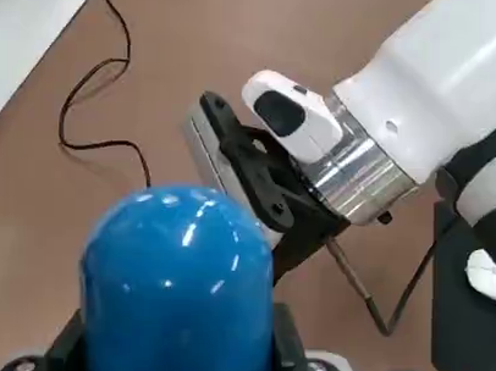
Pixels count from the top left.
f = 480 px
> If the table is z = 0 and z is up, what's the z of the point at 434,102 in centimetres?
26.2
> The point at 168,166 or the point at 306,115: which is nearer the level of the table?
point at 168,166
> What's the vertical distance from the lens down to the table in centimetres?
44.1
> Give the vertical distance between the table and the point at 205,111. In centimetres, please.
21.9
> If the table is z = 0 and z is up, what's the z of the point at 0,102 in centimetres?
0.0
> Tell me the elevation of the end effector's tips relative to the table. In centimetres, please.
28.5
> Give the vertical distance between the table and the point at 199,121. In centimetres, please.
21.4
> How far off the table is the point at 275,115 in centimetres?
22.9
